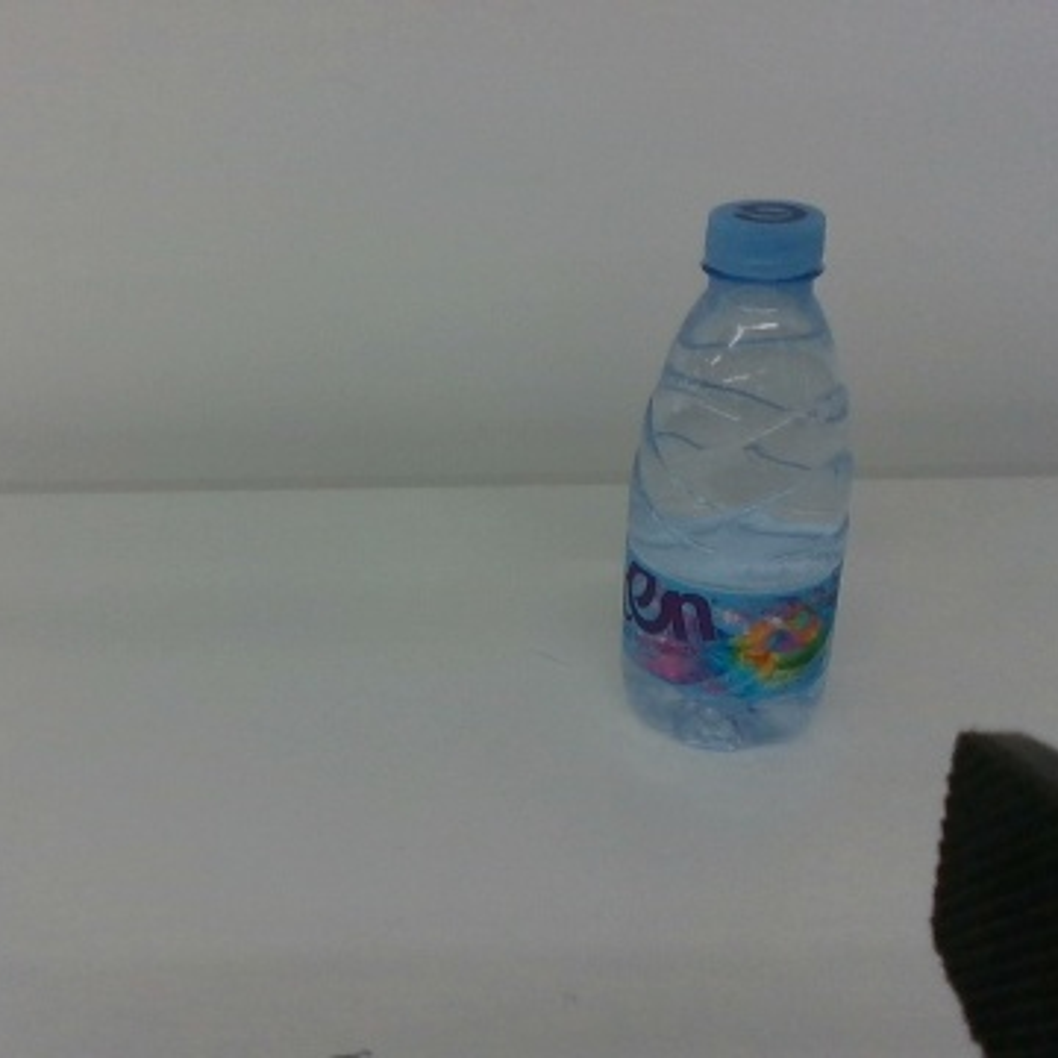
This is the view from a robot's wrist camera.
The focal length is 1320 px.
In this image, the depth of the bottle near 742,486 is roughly 15 inches.
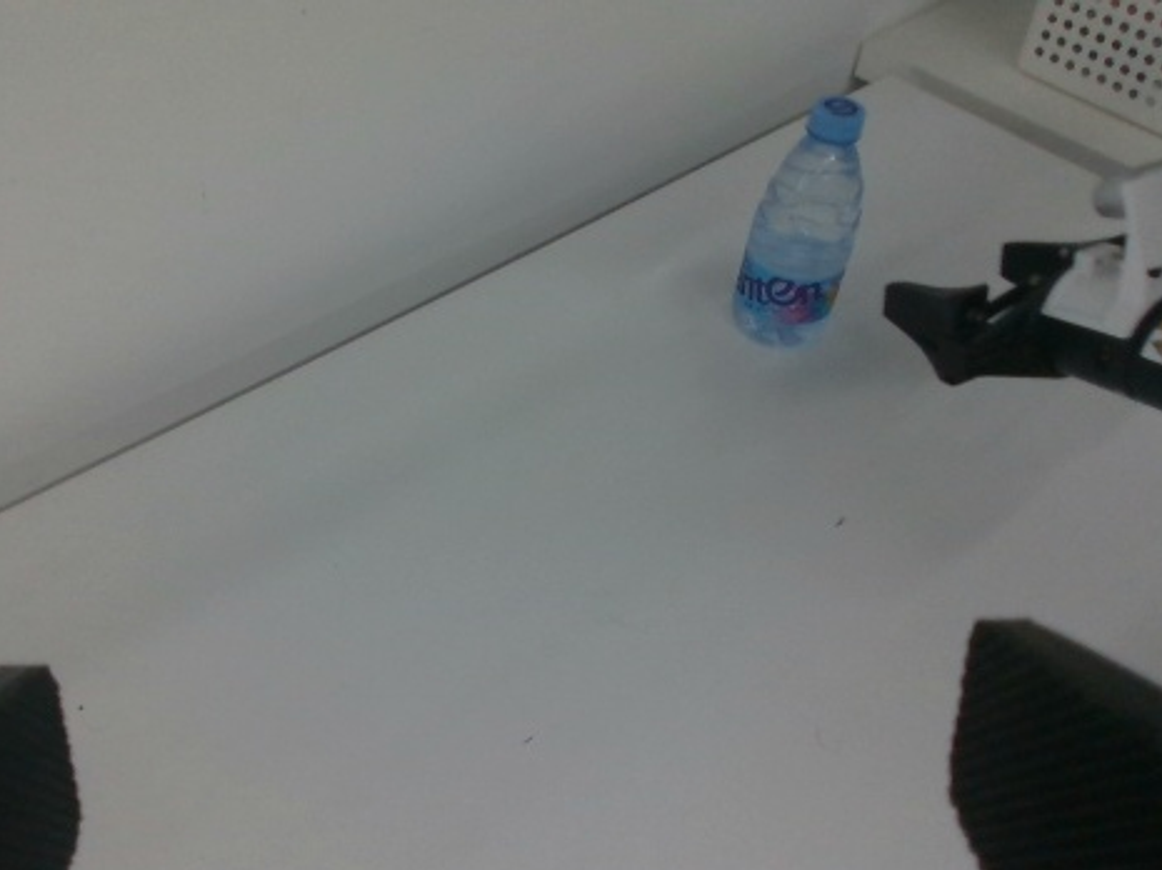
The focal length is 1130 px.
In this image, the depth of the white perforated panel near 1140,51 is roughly 34 inches.
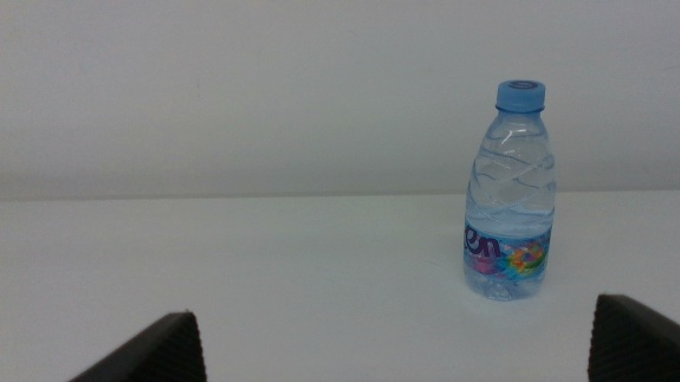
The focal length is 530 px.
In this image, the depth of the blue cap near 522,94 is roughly 14 inches.
